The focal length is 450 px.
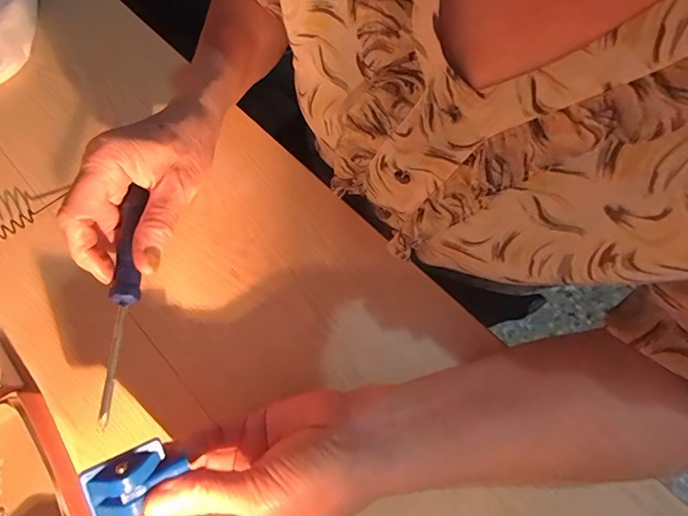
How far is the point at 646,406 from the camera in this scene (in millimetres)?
291

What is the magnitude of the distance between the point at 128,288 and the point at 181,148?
95mm

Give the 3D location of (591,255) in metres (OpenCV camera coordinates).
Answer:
(0.128, -0.003, 0.260)

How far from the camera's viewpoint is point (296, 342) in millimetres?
352

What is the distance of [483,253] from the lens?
11.74 inches

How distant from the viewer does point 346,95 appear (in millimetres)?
295

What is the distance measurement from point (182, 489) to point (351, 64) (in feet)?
0.883

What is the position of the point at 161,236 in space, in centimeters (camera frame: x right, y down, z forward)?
(-11.4, -1.3, 26.2)

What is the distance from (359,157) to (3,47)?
37.2 centimetres

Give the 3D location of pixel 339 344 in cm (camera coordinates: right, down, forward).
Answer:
(-0.6, 6.5, 35.6)

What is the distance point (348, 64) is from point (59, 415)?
33.0cm

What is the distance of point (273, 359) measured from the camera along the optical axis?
34.5 cm

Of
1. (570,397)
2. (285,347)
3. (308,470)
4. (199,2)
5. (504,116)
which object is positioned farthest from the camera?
(199,2)

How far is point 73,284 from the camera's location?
34.3 centimetres

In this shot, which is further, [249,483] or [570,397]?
[570,397]

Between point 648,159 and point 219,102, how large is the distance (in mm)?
256

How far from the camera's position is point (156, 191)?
267 millimetres

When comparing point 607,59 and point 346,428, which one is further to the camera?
point 346,428

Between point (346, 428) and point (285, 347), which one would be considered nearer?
point (346, 428)

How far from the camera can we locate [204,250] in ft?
1.198

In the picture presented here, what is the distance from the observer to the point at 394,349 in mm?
360

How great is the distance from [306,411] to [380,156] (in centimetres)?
17.0

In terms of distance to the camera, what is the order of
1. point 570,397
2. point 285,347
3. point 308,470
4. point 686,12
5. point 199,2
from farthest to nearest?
point 199,2
point 285,347
point 570,397
point 308,470
point 686,12
